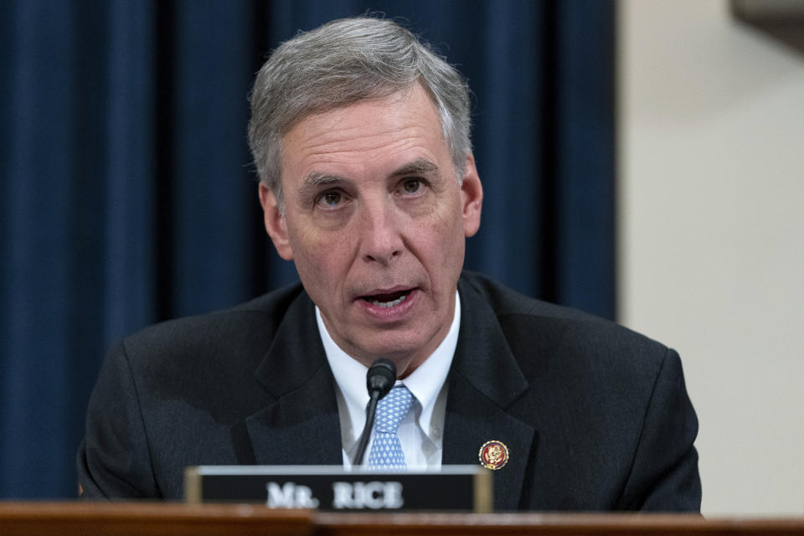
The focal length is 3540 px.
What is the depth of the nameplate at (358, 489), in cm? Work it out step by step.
Edge pixels: (183, 489), (492, 489)
Actual span ~ 21.6 cm
Apparent span = 492 - 183 = 309 px
Distance from the camera = focal length * actual span / apparent span = 3540 * 21.6 / 309 = 247.5 cm
